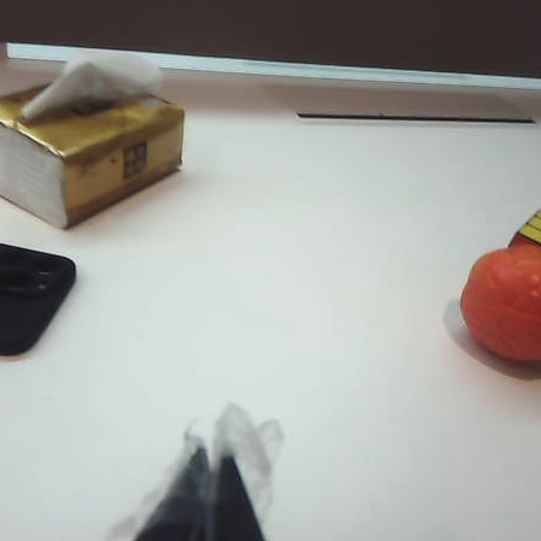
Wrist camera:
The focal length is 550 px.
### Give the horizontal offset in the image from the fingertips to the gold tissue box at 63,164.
left by 124 millimeters

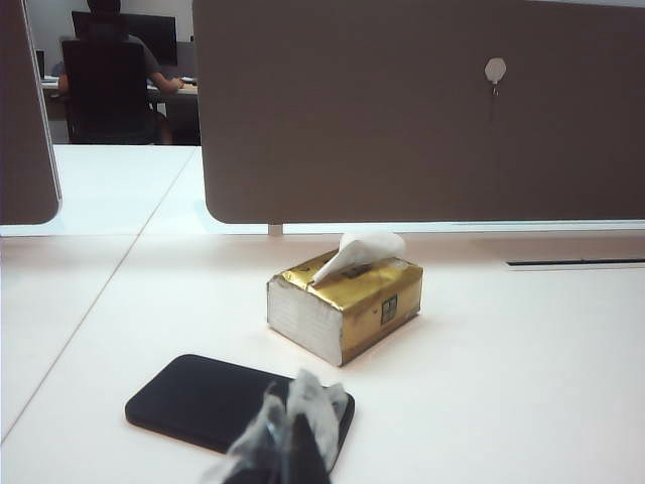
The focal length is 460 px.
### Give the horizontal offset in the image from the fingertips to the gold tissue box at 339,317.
right by 14 millimeters

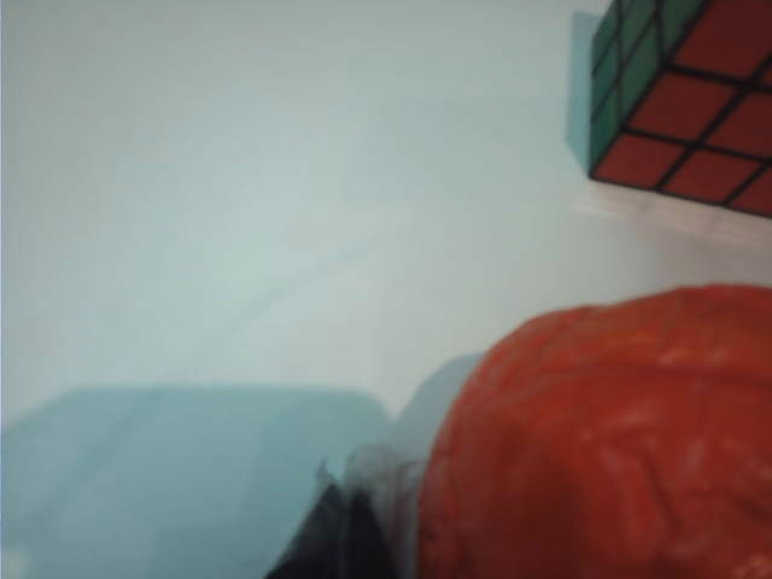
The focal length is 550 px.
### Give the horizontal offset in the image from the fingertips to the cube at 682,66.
right by 69 millimeters

